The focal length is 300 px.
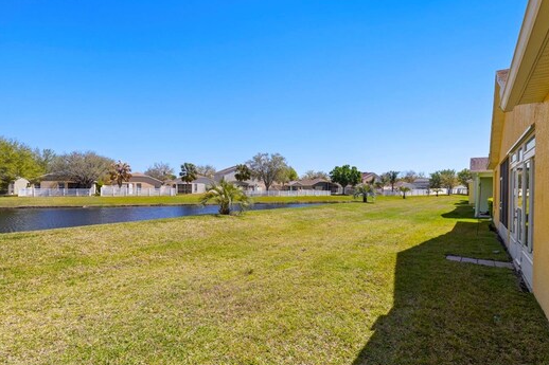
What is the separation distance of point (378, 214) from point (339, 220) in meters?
4.38

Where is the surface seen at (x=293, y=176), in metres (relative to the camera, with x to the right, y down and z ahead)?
(4.93, -1.41, 77.40)

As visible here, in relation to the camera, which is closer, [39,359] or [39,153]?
[39,359]

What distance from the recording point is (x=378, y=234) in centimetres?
1040

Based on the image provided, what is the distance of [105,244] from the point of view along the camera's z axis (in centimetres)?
765

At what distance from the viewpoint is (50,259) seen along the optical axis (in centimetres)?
638

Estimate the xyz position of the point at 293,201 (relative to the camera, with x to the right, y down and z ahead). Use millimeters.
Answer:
(2605, 2716, 40755)

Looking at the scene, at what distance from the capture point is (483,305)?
3.99 meters

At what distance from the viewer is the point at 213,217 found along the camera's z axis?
12.4 meters

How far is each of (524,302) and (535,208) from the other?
4.47 feet

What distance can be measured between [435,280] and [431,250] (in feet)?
9.38

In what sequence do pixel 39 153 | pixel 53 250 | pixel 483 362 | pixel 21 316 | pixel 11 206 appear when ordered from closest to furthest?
pixel 483 362 → pixel 21 316 → pixel 53 250 → pixel 11 206 → pixel 39 153

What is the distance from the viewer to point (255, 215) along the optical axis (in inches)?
553

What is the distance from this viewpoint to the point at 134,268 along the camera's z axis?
6.36 m

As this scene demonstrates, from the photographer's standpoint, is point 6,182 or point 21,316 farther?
point 6,182

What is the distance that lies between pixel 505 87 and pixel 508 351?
3.27 metres

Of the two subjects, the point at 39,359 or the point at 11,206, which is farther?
the point at 11,206

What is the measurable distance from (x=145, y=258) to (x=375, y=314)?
543 cm

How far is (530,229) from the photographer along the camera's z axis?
4.93 metres

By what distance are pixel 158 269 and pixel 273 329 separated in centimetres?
378

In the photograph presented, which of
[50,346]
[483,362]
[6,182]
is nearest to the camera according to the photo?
[483,362]

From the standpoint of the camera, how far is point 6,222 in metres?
16.2

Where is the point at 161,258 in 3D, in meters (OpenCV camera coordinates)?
(-2.66, 1.83, 7.15)
